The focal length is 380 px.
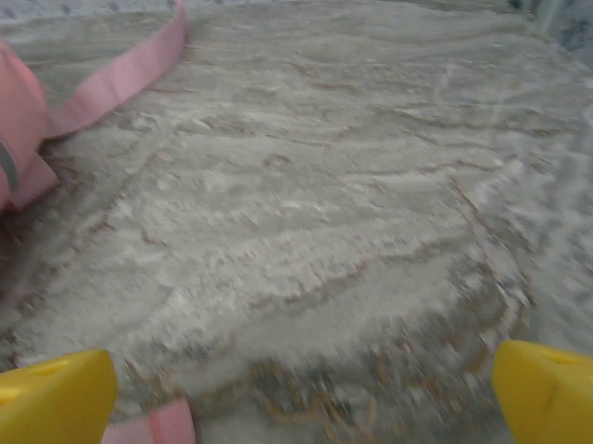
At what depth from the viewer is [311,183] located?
0.206 metres

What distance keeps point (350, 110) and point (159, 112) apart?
13.1cm

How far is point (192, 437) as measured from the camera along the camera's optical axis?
0.123 m

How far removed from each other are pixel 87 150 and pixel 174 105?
66mm

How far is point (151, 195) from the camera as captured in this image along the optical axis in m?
0.206

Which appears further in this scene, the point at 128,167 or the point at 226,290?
the point at 128,167

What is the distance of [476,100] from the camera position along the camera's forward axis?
0.839 ft

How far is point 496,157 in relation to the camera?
0.214m

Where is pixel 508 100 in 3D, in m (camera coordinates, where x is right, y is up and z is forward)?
(0.143, 0.082, 0.254)

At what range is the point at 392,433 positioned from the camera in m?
0.124

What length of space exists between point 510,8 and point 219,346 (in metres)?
0.408

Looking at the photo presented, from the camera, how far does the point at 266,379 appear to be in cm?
13.7

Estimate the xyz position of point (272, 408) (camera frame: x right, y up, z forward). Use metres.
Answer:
(-0.008, -0.064, 0.131)

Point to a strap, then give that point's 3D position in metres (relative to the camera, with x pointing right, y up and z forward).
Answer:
(120, 77), at (-0.124, 0.102, 0.268)

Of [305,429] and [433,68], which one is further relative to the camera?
[433,68]

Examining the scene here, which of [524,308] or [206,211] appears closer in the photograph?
[524,308]

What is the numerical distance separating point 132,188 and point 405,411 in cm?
17.2

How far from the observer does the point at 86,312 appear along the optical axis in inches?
6.27
